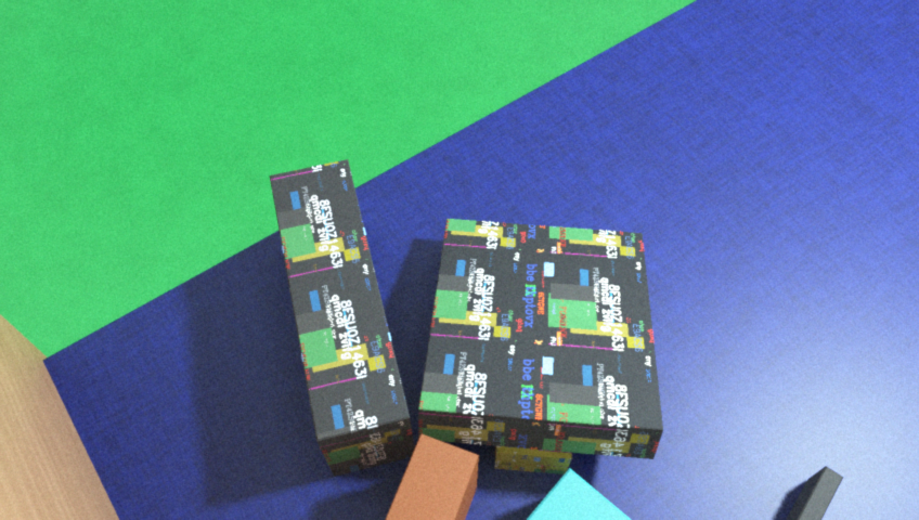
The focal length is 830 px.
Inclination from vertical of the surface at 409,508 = 90 deg
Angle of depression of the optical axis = 60 deg
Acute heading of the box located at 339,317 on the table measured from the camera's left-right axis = 75 deg
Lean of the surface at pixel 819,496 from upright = 90 deg
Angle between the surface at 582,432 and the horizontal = 74 deg
